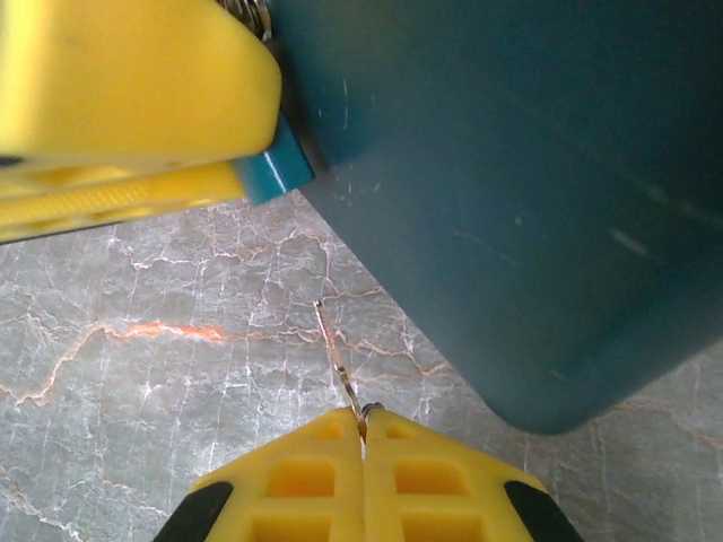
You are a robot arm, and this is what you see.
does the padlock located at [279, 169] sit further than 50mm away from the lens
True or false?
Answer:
True.
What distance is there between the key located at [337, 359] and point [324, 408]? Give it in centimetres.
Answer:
My estimate is 1.7cm.
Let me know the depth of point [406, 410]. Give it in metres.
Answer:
Around 0.136m.
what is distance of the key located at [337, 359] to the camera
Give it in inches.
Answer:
5.7in, roughly.
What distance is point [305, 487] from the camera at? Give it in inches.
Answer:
2.9in from the camera.
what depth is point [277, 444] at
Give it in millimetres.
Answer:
That's 76mm.
